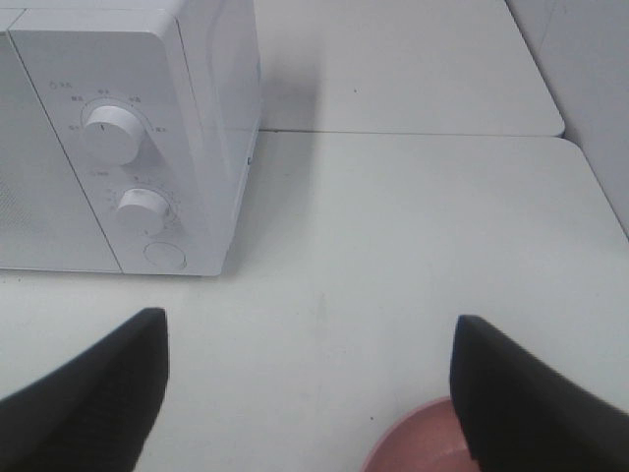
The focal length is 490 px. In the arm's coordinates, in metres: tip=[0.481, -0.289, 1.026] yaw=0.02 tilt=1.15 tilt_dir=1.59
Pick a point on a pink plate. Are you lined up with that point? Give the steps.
Pink plate: pixel (425, 442)
Spot straight below the gripper: below the picture
Error right in the picture ≈ 0.085 m
Error up in the picture ≈ 0.075 m
Picture right, in the arm's axes = (cos(yaw), sin(yaw)) = (cos(0.02), sin(0.02)) = (1.000, 0.020)
Picture up, in the arm's axes = (-sin(yaw), cos(yaw)) = (-0.020, 1.000)
Move = error right × picture right + error up × picture up = 0.085 × (1.000, 0.020) + 0.075 × (-0.020, 1.000) = (0.084, 0.077) m
Target = tip + move = (0.481, -0.289) + (0.084, 0.077) = (0.565, -0.212) m
Distance to move = √(0.084² + 0.077²) = 0.114 m
Lined up (within 0.02 m)? 0.114 ≥ 0.02, so no
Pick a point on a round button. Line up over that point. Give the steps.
Round button: pixel (114, 133)
Spot straight below the gripper: below the picture
Error right in the picture ≈ -0.125 m
Error up in the picture ≈ 0.202 m
Picture right, in the arm's axes = (cos(yaw), sin(yaw)) = (cos(0.02), sin(0.02)) = (1.000, 0.020)
Picture up, in the arm's axes = (-sin(yaw), cos(yaw)) = (-0.020, 1.000)
Move = error right × picture right + error up × picture up = -0.125 × (1.000, 0.020) + 0.202 × (-0.020, 1.000) = (-0.129, 0.200) m
Target = tip + move = (0.481, -0.289) + (-0.129, 0.200) = (0.352, -0.089) m
Distance to move = √((-0.129)² + 0.200²) = 0.238 m
Already lined up (within 0.02 m)? 0.238 ≥ 0.02, so no
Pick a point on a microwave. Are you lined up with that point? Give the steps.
Microwave: pixel (130, 97)
Spot straight below the gripper: below the picture
Error right in the picture ≈ -0.114 m
Error up in the picture ≈ 0.216 m
Picture right, in the arm's axes = (cos(yaw), sin(yaw)) = (cos(0.02), sin(0.02)) = (1.000, 0.020)
Picture up, in the arm's axes = (-sin(yaw), cos(yaw)) = (-0.020, 1.000)
Move = error right × picture right + error up × picture up = -0.114 × (1.000, 0.020) + 0.216 × (-0.020, 1.000) = (-0.118, 0.214) m
Target = tip + move = (0.481, -0.289) + (-0.118, 0.214) = (0.363, -0.075) m
Distance to move = √((-0.118)² + 0.214²) = 0.244 m
Lined up (within 0.02 m)? 0.244 ≥ 0.02, so no
